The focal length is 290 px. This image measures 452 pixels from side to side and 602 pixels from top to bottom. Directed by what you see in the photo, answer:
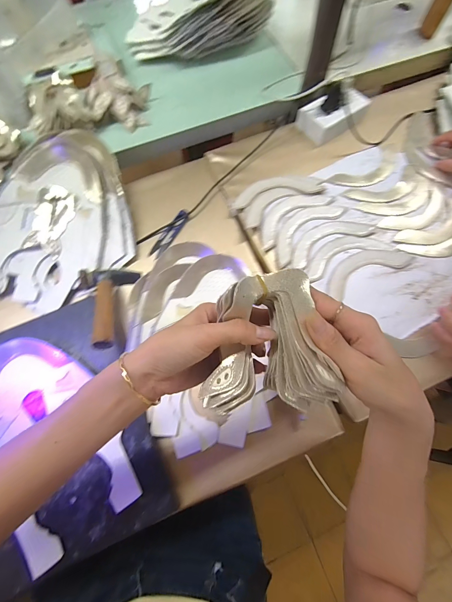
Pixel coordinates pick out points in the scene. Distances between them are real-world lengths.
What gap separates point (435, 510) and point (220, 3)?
4.908ft

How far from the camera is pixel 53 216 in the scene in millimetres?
469

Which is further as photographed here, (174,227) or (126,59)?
(126,59)

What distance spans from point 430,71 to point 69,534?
3.301ft

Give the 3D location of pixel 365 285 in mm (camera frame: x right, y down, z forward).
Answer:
(219, -24, 443)

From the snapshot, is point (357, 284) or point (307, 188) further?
point (307, 188)

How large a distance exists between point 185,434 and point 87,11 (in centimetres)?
97.5

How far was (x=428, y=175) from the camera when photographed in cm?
51.3

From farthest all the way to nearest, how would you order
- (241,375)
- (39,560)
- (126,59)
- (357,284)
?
(126,59) → (357,284) → (39,560) → (241,375)

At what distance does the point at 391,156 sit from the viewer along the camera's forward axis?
53.1 cm

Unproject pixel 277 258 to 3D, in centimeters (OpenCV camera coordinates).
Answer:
(8.4, -6.8, 46.1)

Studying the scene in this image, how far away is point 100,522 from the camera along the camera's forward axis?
12.96 inches

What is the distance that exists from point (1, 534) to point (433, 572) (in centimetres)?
124.4

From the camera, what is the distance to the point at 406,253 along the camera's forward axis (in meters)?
0.46

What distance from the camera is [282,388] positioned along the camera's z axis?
0.23 meters

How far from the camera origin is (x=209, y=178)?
1.747ft

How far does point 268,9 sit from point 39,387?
0.81 meters

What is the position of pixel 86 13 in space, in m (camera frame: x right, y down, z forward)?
(-0.333, -0.688, 0.697)

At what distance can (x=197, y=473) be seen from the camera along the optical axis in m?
0.36

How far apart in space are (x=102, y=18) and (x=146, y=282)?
2.331 ft

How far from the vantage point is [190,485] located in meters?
0.36

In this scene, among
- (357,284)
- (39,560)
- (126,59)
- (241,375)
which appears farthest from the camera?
(126,59)

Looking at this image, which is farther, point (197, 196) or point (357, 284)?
point (197, 196)
